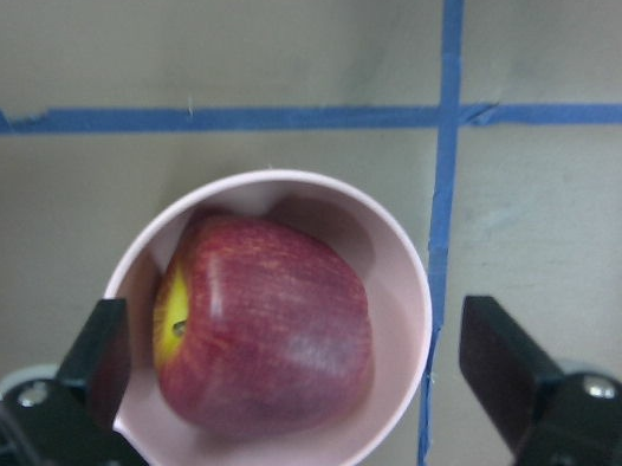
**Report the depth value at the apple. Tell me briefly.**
The depth is 0.172 m.

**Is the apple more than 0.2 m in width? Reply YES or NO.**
NO.

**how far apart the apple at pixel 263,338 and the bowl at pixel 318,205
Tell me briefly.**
They're about 0.057 m apart.

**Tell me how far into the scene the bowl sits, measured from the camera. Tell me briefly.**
The depth is 0.207 m.

